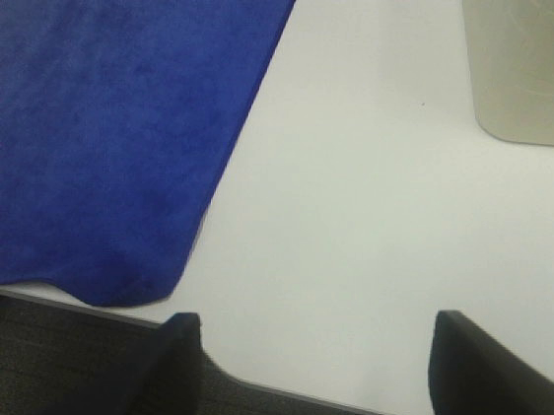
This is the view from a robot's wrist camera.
For alignment with the royal-blue towel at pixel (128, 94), how much vertical motion in the tool frame does the gripper need?

Move 2.0 centimeters up.

pointing at the beige bin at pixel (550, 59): required horizontal and vertical move

16.1 centimeters to the right and 5.4 centimeters up to line up with the beige bin.

How far in front of the tool tip does the beige bin sit along the tool axis, ignoring sideways offset?

Estimated 24.1 centimeters.

Which direction, left or right, aligns the end effector with the royal-blue towel?

Left, I think.

Give the along-axis distance from the fingertip plane to the royal-blue towel.

Something like 34.1 centimeters.

